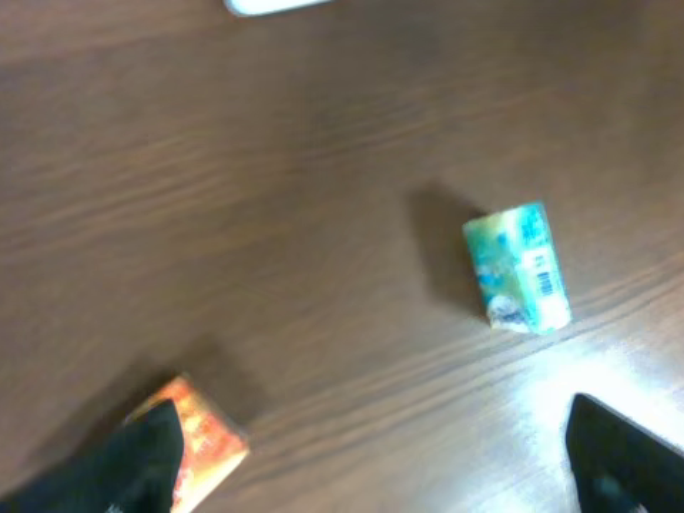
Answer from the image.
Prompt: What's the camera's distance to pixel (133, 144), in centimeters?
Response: Pixel (133, 144) sits about 27.1 cm away.

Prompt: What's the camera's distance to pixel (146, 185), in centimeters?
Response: Looks like 27.1 cm.

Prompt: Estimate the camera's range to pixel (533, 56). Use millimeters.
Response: Close to 337 mm.

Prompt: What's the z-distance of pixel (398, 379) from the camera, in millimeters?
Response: About 291 mm.

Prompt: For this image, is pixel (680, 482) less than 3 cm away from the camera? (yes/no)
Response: No

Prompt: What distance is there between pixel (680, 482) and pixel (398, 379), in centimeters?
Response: It's about 23.8 cm.

